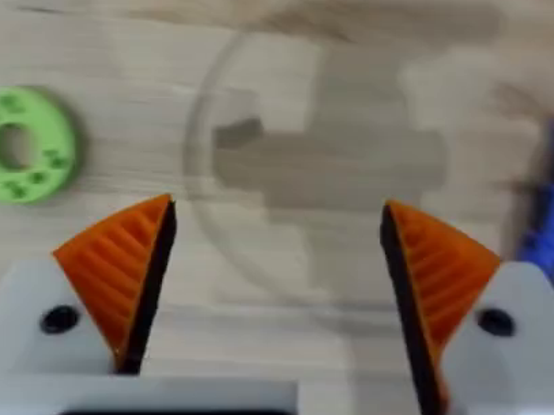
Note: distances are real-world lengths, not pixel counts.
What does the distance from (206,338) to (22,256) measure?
0.552ft

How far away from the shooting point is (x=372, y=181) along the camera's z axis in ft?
1.325

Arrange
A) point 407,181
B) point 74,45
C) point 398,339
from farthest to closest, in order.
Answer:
point 398,339 > point 407,181 > point 74,45

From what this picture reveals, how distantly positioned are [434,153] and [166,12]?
0.769 ft

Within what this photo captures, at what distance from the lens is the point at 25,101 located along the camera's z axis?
1.178 ft

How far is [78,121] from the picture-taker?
0.383 metres

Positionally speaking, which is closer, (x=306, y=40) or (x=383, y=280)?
(x=306, y=40)

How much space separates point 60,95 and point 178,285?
179mm

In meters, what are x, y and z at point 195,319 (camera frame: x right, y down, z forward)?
(-0.070, 0.096, 0.430)

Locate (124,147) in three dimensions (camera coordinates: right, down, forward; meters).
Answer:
(-0.121, -0.047, 0.390)

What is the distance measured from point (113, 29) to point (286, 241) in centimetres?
21.3

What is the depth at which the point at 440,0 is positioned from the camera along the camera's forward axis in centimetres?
37.1

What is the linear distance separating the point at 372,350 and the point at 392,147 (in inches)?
7.07

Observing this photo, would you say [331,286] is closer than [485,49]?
No

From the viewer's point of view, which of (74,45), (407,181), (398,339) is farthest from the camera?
(398,339)

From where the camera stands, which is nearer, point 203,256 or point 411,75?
point 411,75

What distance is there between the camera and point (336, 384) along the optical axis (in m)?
0.452

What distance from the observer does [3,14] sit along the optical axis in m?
0.362

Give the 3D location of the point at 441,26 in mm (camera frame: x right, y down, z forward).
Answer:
(124, -137, 375)

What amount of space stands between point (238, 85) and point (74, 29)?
130mm

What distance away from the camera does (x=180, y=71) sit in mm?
377

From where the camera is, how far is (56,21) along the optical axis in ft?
1.196

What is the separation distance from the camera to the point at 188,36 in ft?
1.216
